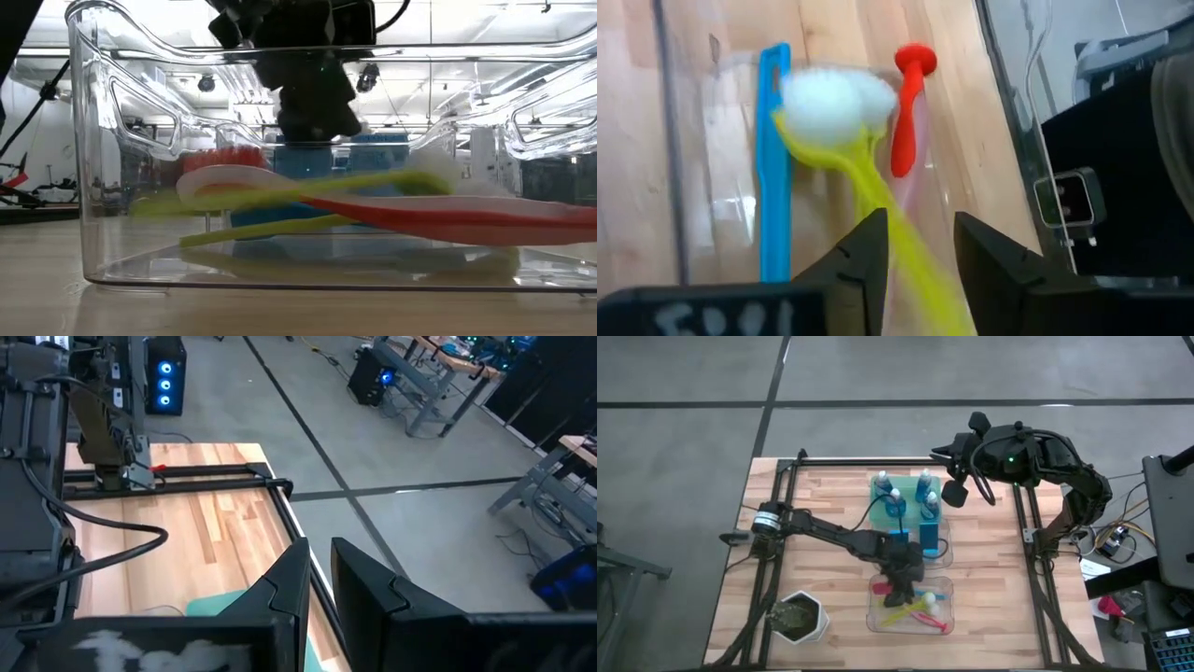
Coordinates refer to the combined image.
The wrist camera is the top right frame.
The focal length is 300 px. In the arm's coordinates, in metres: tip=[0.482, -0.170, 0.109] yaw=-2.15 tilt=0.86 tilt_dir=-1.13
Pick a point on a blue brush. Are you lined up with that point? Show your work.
Blue brush: pixel (774, 187)
Spot straight below the gripper: (839, 246)
Error right in the picture ≈ -0.043 m
Error up in the picture ≈ 0.024 m
Picture right, in the arm's axes = (cos(yaw), sin(yaw)) = (cos(-2.15), sin(-2.15)) = (-0.547, -0.837)
Picture up, in the arm's axes = (-sin(yaw), cos(yaw)) = (0.837, -0.547)
Move = error right · picture right + error up · picture up = -0.043 · (-0.547, -0.837) + 0.024 · (0.837, -0.547) = (0.044, 0.023) m
New position = tip + move = (0.482, -0.170) + (0.044, 0.023) = (0.526, -0.147) m
Distance to move = √(0.044² + 0.023²) = 0.050 m
Lined up (within 0.02 m)? 0.050 ≥ 0.02, so no
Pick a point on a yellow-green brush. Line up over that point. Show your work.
Yellow-green brush: pixel (830, 103)
Spot straight below the gripper: (839, 246)
Error right in the picture ≈ -0.030 m
Error up in the picture ≈ 0.058 m
Picture right, in the arm's axes = (cos(yaw), sin(yaw)) = (cos(-2.15), sin(-2.15)) = (-0.547, -0.837)
Picture up, in the arm's axes = (-sin(yaw), cos(yaw)) = (0.837, -0.547)
Move = error right · picture right + error up · picture up = -0.030 · (-0.547, -0.837) + 0.058 · (0.837, -0.547) = (0.065, -0.007) m
New position = tip + move = (0.482, -0.170) + (0.065, -0.007) = (0.547, -0.177) m
Distance to move = √(0.065² + (-0.007)²) = 0.065 m
Already lined up (within 0.02 m)? 0.065 ≥ 0.02, so no
